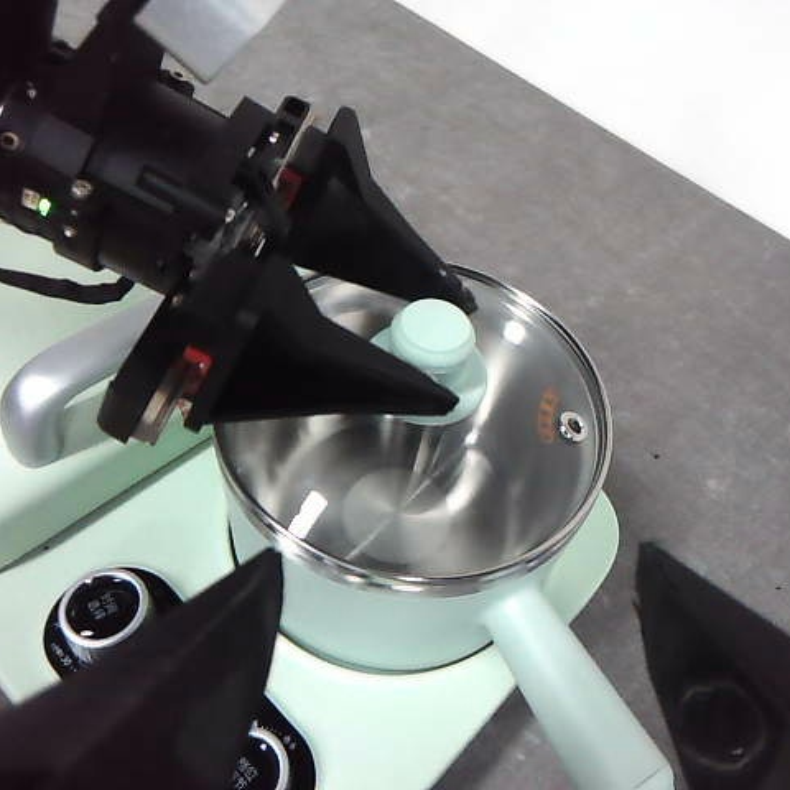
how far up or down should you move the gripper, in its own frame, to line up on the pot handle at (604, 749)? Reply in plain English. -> The up/down offset of the pot handle at (604, 749) from the tool axis, in the tool frame, is 127 millimetres down.
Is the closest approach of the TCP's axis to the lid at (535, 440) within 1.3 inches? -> Nope.
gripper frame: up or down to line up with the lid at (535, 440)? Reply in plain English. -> In the end effector's frame, pointing straight at the lid at (535, 440) requires the gripper to move down.
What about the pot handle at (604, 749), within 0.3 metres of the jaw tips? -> Yep.
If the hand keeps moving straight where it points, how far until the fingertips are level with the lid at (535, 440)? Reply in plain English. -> Depth-wise, along the approach, the lid at (535, 440) lies in front of the fingers by 175 millimetres.
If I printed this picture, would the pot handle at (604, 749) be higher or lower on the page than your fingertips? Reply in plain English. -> In the picture, the pot handle at (604, 749) appears lower than the fingertips.
